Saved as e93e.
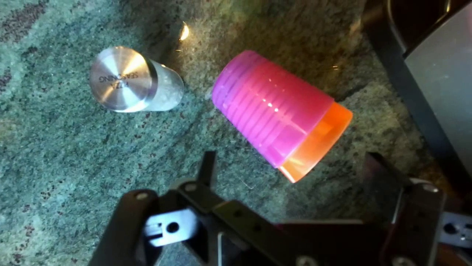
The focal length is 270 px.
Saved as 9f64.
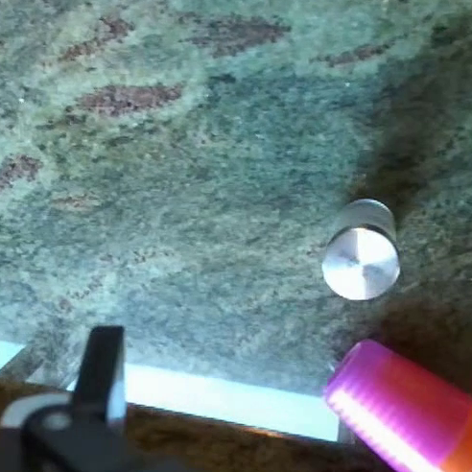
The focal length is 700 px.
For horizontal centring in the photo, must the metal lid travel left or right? left
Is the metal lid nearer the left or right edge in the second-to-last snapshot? left
